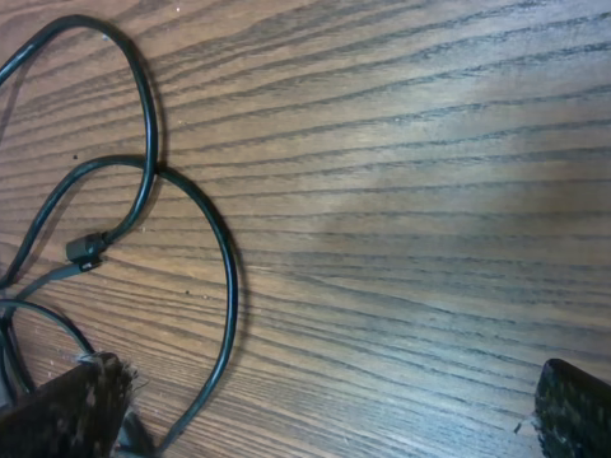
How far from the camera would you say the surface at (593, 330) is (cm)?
12.8cm.
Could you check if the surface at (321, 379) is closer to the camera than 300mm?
Yep.
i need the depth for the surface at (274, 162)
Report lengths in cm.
16.9cm.
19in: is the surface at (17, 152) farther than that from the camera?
Nope.
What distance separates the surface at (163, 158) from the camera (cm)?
19.6cm.
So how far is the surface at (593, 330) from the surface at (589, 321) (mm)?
3mm.
